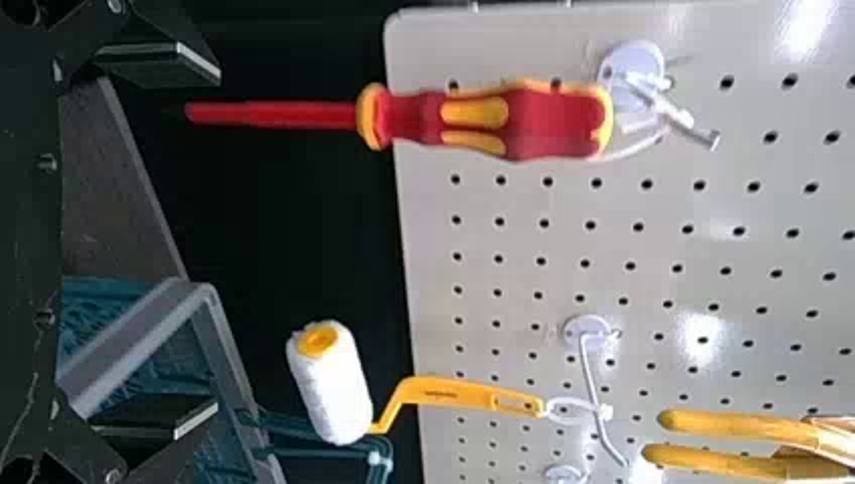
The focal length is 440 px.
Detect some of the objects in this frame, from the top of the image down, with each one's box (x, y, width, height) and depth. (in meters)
- white pegboard: [385, 0, 470, 484], 0.280 m
- white wall hook: [597, 40, 123, 111], 0.230 m
- red yellow screwdriver: [184, 79, 429, 82], 0.163 m
- teal plastic crate: [58, 276, 196, 208], 0.283 m
- white wall hook: [565, 315, 64, 153], 0.318 m
- white paint roller: [286, 321, 87, 125], 0.269 m
- yellow handled pliers: [643, 409, 212, 73], 0.216 m

